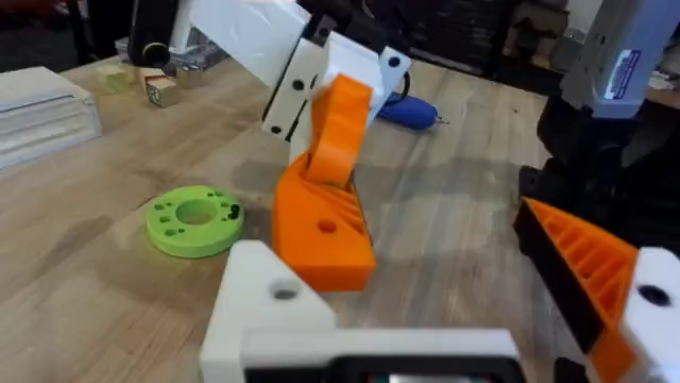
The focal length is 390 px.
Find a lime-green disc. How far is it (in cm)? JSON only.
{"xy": [194, 214], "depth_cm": 38.9}
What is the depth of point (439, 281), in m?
0.376
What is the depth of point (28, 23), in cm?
289.7
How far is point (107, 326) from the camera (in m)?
0.288
